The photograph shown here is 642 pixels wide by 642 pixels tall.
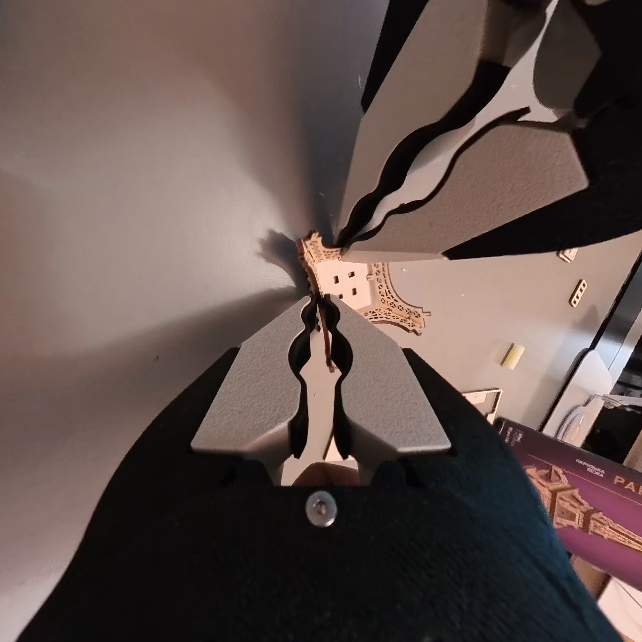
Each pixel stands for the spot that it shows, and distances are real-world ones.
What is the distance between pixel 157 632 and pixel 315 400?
14.2 cm

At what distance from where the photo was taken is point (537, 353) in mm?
305

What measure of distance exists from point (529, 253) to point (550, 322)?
0.298m

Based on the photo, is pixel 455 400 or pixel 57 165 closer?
pixel 455 400

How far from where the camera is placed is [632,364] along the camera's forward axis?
4.490ft

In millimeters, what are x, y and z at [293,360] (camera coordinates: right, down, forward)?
(-9, 14, 94)

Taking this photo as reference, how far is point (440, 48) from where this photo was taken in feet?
0.239

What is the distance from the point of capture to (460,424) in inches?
2.73

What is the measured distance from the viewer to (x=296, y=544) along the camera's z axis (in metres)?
0.045

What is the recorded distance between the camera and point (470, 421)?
0.070 metres

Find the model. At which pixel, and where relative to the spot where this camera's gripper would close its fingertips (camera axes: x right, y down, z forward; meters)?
(342,281), offset (0.012, -0.009, 0.006)

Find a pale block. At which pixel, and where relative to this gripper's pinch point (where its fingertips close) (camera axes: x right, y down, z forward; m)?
(512, 359), offset (0.192, 0.053, 0.117)

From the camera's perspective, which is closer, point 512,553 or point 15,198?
point 512,553

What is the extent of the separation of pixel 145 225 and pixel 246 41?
8.9 centimetres

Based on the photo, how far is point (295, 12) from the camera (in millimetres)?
120

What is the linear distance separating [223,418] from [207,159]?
0.111m

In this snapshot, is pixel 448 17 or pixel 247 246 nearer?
pixel 448 17

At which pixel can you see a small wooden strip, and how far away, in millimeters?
(578,293), 307 millimeters

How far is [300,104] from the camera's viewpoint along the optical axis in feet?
0.427

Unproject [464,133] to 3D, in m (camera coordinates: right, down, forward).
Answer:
(0.076, -0.099, 0.142)
